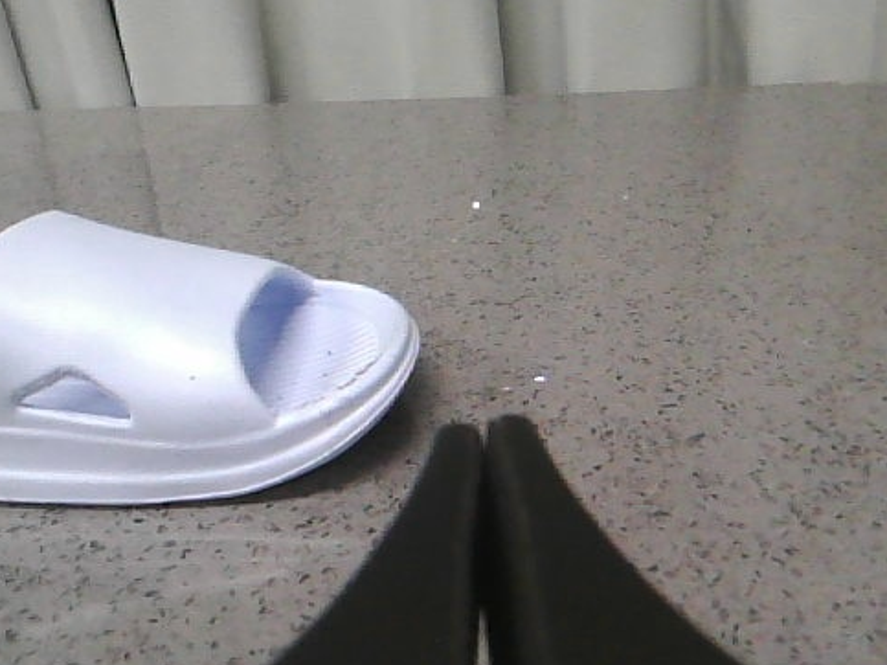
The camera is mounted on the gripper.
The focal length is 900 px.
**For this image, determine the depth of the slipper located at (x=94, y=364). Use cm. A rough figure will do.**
24 centimeters.

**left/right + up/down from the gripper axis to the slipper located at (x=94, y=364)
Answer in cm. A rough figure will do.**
Left 10 centimeters and down 4 centimeters.

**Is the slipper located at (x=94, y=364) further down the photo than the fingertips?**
No.

